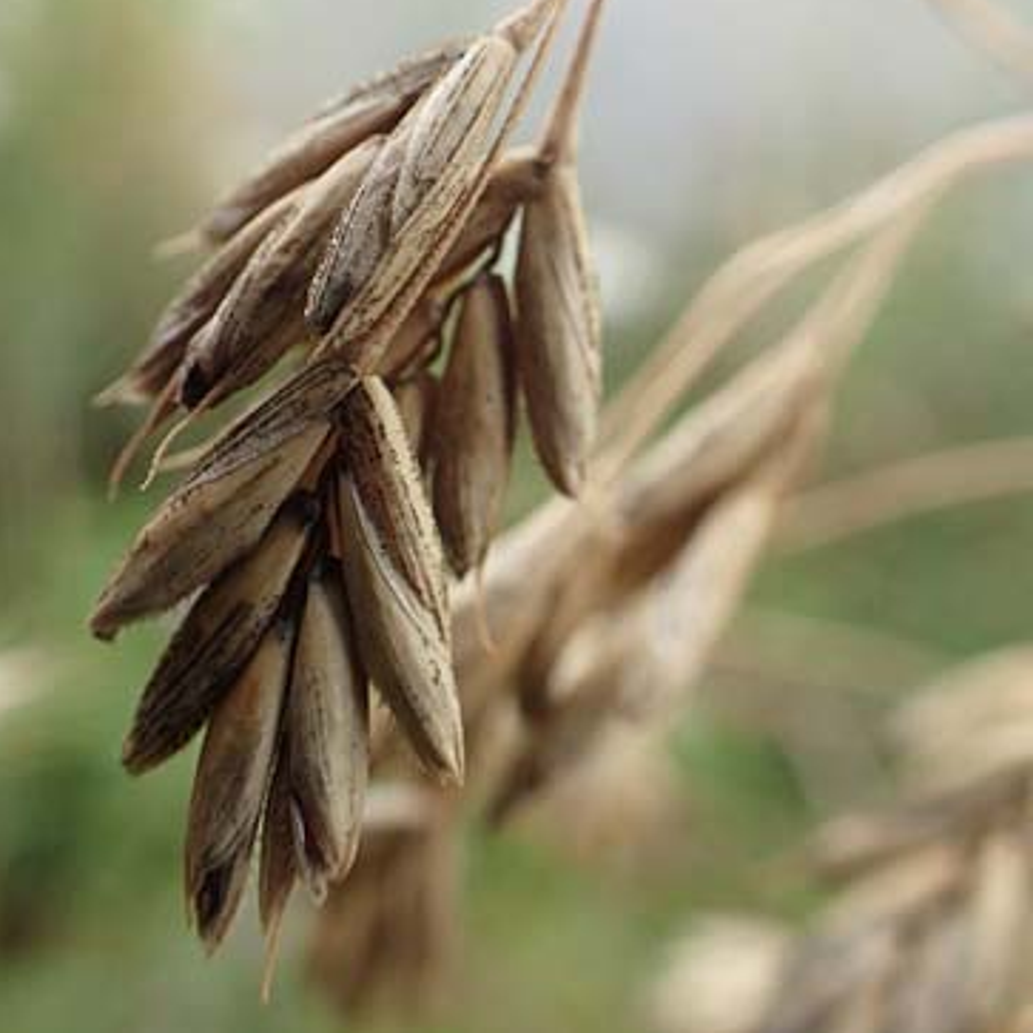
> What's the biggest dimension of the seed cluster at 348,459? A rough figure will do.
22 mm
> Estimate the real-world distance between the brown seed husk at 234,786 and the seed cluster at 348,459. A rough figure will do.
8 mm
